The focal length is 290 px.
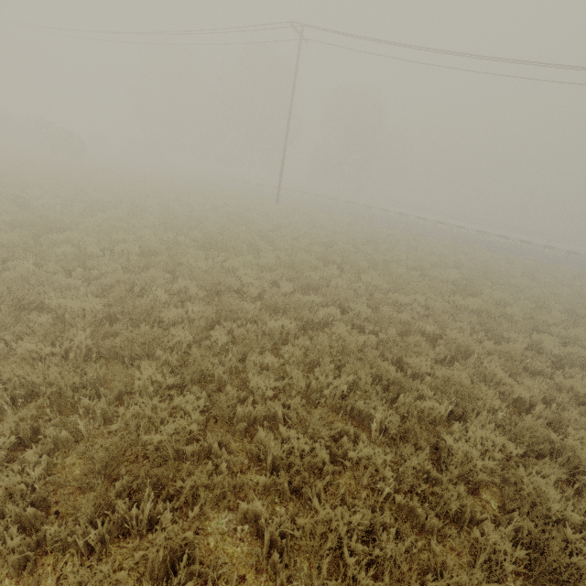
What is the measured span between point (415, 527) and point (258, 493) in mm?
1897

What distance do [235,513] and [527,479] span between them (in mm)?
3575

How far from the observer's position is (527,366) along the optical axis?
7121 mm

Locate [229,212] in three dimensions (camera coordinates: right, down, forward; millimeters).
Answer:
(-3719, -4683, 17125)

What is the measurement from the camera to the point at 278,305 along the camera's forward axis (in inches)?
282

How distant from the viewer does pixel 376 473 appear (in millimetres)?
4023

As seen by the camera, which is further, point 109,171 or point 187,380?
point 109,171

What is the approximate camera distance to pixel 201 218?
46.2 feet

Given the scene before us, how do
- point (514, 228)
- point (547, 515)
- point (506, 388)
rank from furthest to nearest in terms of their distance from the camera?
point (514, 228)
point (506, 388)
point (547, 515)

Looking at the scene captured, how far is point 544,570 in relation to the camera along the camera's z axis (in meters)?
3.10

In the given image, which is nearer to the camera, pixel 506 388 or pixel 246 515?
pixel 246 515

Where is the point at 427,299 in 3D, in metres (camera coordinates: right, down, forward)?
(4.77, 0.24, 10.41)

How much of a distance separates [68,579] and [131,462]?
1.10m

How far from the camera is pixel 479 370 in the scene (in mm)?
6535

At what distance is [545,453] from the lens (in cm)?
469

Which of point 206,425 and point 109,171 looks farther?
point 109,171

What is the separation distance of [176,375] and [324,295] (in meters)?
4.80

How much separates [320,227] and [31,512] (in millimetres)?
18053

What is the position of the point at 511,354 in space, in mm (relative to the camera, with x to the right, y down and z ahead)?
(5328, 1508, 7148)

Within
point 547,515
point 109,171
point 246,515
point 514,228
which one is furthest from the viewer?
point 514,228

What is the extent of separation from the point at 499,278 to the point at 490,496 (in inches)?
527

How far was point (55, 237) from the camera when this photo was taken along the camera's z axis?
8719mm
